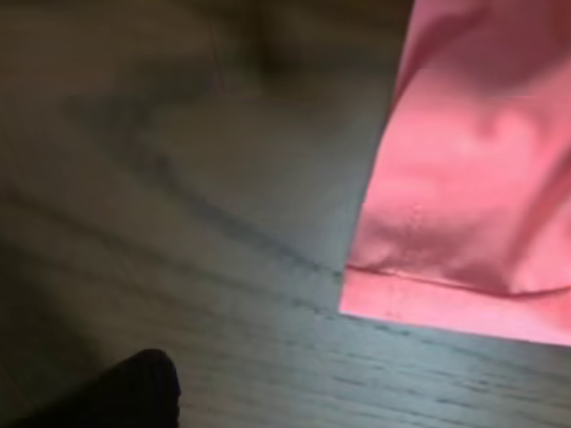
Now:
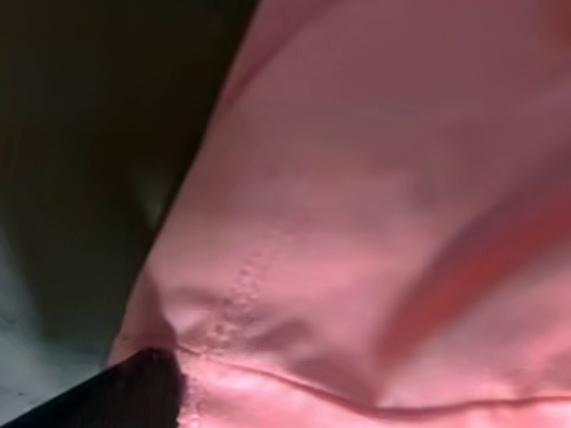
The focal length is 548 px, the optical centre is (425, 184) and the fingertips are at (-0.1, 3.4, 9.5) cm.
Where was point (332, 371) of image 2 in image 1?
[476, 274]
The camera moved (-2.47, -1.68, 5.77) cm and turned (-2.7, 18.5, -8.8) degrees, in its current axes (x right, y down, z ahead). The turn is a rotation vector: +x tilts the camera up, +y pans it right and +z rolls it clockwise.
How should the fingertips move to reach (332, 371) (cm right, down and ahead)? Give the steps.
Match in image 1: (476, 274)
Lens distortion: small
Corrected for the turn = (476, 274) rotated by (2.7, -18.5, 8.8) degrees = (285, 243)
Parallax in y = 243 - 371 = -128 px
Pixels from centre = 243 - 184 = 59 px
Depth = (focal length × move down - pixels from centre × move ahead) / parallax = (548 × (-1.68) - 59 × 5.77) / (-128) = (-920.64 - 340.43) / (-128) = -1261.07 / (-128) = 9.9 cm
Right of the camera = (x - centre x) × depth / focal length = (332 - 425) × 9.9 / 548 = -1.7 cm
Down from the camera = (y - centre y) × depth / focal length = (371 - 184) × 9.9 / 548 = 3.4 cm
From the fingertips = (right, down, depth) - fingertips = (-1.7, 3.4, 9.9) - (-0.1, 3.4, 9.5) = (-1.6, 0.0, 0.4) cm
Between the fingers? yes
